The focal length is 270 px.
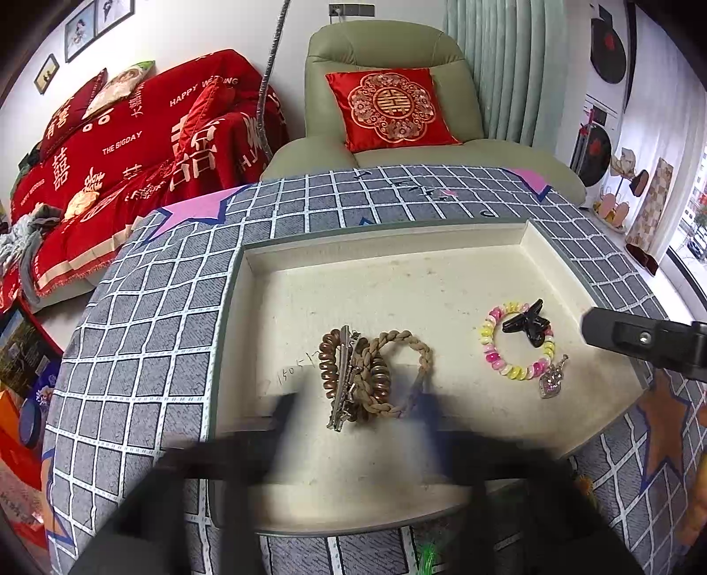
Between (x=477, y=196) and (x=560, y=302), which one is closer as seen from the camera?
(x=560, y=302)

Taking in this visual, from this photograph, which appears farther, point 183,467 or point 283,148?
point 283,148

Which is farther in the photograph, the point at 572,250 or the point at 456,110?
the point at 456,110

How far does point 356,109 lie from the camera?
763 mm

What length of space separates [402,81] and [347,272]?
0.95m

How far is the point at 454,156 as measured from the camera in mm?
734

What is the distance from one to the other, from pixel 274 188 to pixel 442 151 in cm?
65.4

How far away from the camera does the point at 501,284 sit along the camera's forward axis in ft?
0.72

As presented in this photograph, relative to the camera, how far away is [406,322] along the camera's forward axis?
0.20 meters

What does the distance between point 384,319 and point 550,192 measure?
1.403 feet

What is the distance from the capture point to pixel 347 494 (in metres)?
0.12

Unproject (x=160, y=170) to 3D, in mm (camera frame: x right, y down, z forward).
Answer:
(-790, -531, 793)

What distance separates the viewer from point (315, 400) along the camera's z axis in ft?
0.52

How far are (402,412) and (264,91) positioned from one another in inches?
31.77

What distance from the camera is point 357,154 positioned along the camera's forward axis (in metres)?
0.81

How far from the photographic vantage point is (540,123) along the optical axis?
2.334 ft

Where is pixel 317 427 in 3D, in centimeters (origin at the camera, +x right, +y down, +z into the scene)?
(-2.3, 7.3, 14.7)

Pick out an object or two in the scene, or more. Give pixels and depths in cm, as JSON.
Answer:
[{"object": "stiff metal clip", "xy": [345, 376], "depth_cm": 14.6}]
